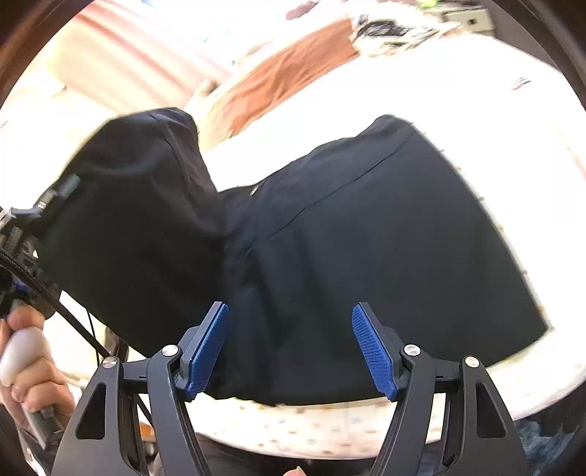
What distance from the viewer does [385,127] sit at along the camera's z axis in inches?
10.67

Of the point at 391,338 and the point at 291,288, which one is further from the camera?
the point at 291,288

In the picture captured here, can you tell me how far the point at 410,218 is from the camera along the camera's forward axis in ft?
0.676

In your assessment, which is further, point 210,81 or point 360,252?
point 210,81

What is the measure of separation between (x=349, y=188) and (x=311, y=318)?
15.0 cm

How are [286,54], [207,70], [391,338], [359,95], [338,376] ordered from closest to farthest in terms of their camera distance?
[391,338] → [338,376] → [359,95] → [286,54] → [207,70]

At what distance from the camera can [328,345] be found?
19.9cm

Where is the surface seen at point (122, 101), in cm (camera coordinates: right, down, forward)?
(-121.0, -108.1, 110.1)

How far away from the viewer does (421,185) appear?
21.2 centimetres

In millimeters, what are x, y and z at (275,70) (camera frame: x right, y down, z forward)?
(-43, -612, 621)

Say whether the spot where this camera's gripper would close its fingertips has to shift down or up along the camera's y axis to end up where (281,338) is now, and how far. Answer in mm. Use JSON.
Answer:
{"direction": "down", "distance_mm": 53}

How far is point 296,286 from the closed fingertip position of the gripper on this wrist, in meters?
0.107

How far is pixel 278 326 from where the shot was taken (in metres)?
0.228

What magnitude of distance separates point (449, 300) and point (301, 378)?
15.2cm

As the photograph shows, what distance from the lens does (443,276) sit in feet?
0.549

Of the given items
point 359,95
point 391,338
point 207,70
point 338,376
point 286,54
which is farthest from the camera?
point 207,70

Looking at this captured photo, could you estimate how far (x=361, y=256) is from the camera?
0.217m

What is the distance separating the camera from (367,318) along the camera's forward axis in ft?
0.313

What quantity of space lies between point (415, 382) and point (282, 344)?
17.7cm

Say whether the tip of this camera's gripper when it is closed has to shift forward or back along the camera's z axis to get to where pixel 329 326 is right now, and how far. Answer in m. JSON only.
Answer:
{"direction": "forward", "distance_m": 0.075}

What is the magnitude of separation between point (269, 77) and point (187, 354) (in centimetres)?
84.8

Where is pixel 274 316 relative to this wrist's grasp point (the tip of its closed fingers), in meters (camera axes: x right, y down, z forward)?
(-0.015, 0.033, 0.105)

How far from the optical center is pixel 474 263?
15.5 cm

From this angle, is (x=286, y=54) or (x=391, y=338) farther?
(x=286, y=54)

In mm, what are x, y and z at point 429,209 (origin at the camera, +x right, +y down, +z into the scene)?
(139, -39, 198)

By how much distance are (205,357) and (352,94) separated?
556 mm

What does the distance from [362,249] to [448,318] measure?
0.106 metres
